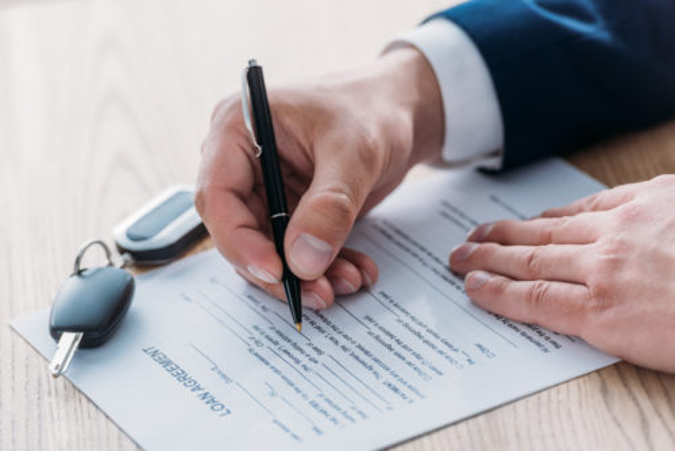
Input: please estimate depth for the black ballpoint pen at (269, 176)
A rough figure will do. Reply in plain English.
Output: Close to 59cm.
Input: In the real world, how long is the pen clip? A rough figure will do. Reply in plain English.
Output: Approximately 4cm.
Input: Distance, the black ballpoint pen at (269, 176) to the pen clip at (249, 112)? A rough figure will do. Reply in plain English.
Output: Somewhere around 3cm.
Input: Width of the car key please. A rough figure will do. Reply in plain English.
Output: That'd be about 3cm.
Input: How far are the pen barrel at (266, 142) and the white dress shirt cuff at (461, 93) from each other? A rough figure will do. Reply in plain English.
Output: Straight line: 13cm.
